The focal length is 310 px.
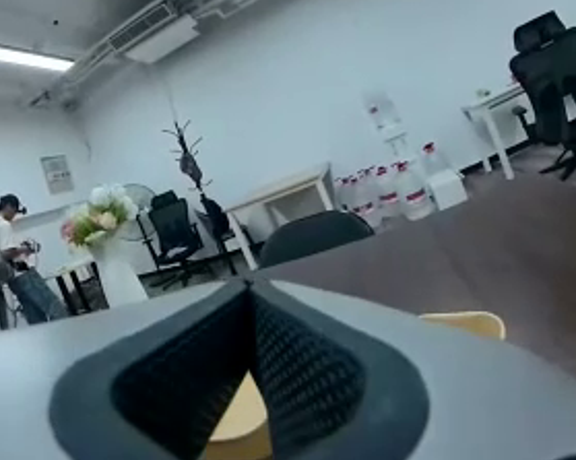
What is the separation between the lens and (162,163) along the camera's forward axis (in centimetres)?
379.8

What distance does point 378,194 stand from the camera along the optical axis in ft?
9.854

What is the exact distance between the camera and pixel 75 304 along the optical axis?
3113 mm

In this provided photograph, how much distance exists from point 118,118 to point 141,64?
840mm

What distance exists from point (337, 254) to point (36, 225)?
398.7 cm

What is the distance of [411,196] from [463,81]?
4.394 ft

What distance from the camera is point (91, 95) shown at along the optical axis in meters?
3.825

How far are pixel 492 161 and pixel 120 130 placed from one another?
457.7 cm

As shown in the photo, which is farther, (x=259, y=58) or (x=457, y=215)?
(x=259, y=58)

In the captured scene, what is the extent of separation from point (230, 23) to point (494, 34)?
2981mm

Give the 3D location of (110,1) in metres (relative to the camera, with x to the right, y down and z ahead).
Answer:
(-1.931, -2.355, 2.411)

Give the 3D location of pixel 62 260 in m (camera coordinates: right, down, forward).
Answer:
(-2.777, 0.551, 3.496)

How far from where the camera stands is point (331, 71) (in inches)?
118.36

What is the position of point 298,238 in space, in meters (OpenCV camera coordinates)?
(0.035, 0.029, 1.091)

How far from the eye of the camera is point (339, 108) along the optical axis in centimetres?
310.6

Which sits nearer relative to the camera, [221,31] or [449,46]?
[449,46]

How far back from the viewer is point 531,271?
0.368m

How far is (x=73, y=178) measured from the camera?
3.757m

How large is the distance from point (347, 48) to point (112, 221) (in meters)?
3.106

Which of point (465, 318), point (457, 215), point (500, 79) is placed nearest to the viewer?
point (465, 318)

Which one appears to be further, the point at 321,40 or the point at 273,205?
the point at 273,205

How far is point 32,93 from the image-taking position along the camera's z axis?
2974mm

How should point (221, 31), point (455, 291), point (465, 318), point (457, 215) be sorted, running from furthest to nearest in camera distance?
point (221, 31)
point (457, 215)
point (455, 291)
point (465, 318)
